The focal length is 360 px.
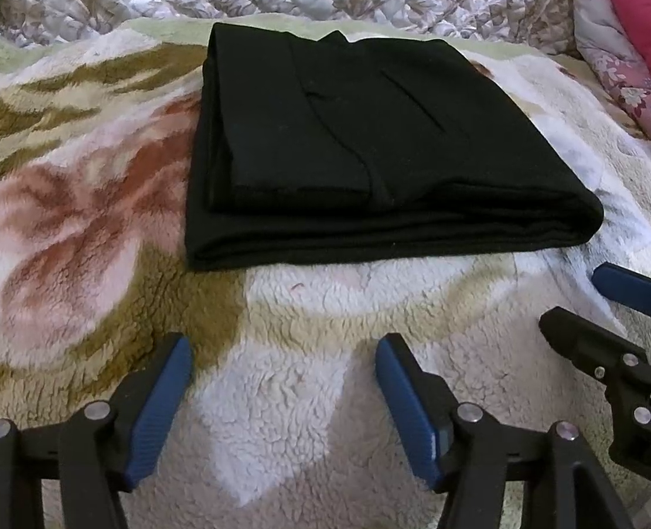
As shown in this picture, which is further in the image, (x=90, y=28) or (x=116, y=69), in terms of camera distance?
(x=90, y=28)

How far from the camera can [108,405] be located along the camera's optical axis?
69mm

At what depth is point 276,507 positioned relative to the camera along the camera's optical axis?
88 mm

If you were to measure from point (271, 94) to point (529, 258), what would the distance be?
0.151 meters

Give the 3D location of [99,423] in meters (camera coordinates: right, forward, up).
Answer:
(-0.049, 0.063, -0.037)

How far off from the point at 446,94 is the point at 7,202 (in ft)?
0.888

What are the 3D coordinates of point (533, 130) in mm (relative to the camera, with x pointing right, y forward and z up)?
(134, 188, 81)

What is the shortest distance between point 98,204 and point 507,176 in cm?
20.0

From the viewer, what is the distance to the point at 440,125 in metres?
0.174

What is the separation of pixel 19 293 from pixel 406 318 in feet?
0.557

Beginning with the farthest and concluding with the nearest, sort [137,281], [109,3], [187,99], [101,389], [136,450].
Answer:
[109,3] > [187,99] > [137,281] > [101,389] > [136,450]

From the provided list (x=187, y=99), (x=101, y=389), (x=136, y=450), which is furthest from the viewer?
(x=187, y=99)

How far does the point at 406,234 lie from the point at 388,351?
0.053 m

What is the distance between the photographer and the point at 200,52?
0.267 meters

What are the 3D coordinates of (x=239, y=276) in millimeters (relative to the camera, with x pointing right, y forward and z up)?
(-32, 132, -5)

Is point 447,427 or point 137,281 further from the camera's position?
point 137,281

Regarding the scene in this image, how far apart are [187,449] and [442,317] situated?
100mm

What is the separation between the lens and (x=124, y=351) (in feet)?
0.366

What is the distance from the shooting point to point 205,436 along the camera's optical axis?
0.097 meters

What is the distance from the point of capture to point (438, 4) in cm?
36.4

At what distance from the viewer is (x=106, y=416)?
6.6cm

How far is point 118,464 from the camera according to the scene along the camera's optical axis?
5.8 cm
